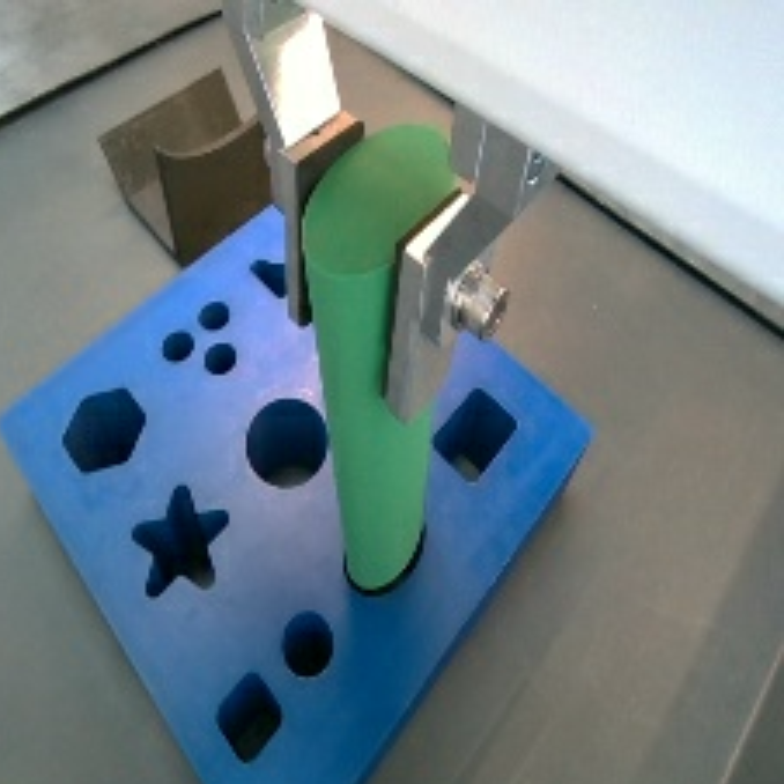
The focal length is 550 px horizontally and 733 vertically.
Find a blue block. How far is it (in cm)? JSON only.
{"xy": [206, 535], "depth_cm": 28.1}
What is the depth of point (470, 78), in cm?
7.9
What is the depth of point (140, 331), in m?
0.32
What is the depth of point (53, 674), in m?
0.28
